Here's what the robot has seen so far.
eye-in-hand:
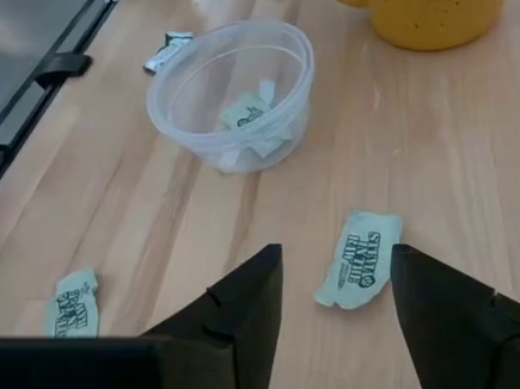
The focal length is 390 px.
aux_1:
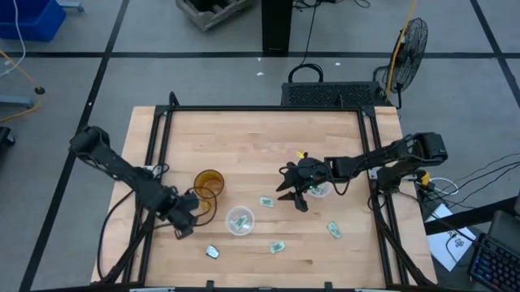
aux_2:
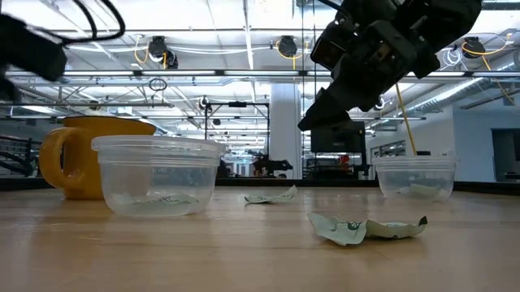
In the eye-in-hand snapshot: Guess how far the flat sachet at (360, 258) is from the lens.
19.8 centimeters
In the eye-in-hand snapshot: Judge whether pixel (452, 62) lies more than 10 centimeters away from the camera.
yes
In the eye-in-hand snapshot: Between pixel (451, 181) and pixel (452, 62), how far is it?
10.1 centimeters
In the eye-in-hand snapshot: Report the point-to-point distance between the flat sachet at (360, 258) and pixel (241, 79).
16.5 centimeters
